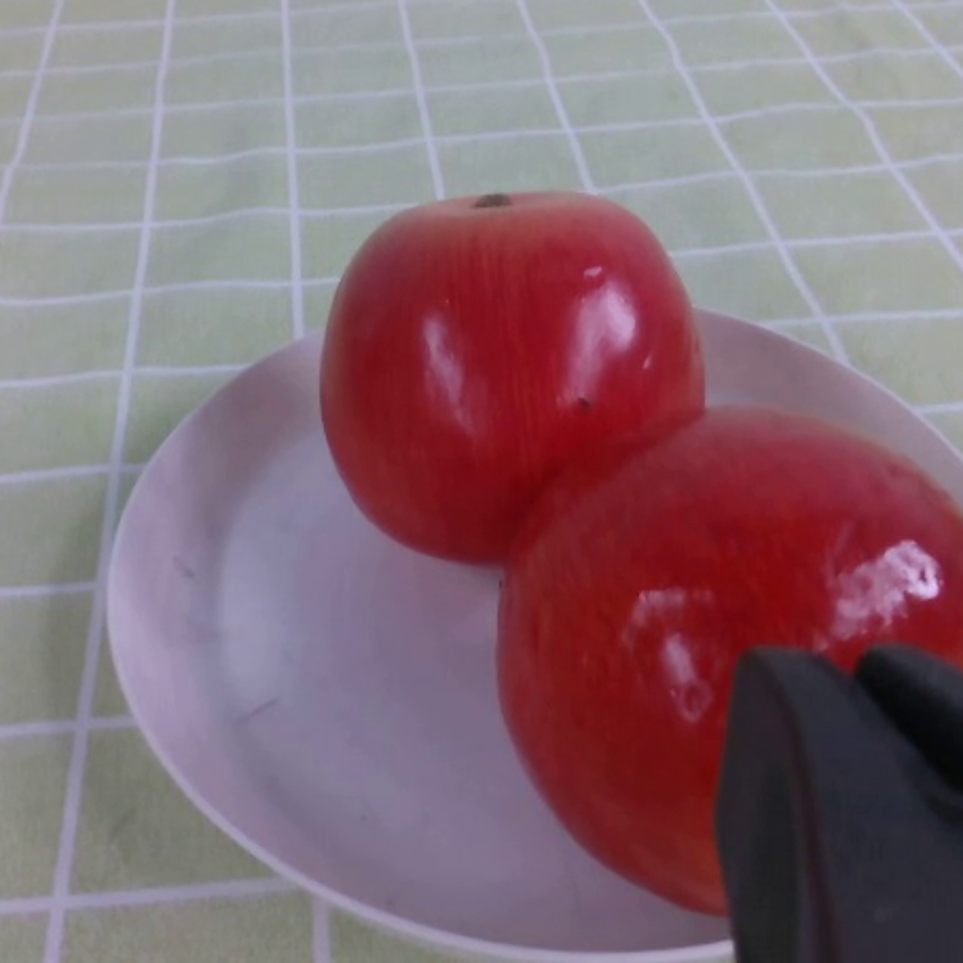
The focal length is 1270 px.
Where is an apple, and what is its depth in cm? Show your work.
Pixel: (509, 333)
Edges: (337, 468), (652, 235)
Span in the image = √((652 − 337)² + (468 − 235)²) = 392 px
Actual span ≈ 7.7 cm
Distance = focal length × actual span / span in the image = 1270 × 7.7 / 392 = 24.9 cm
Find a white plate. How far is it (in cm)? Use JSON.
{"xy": [301, 657], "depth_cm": 27.3}
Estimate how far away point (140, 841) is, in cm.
24.6
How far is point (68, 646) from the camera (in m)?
0.28
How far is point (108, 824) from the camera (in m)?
0.25
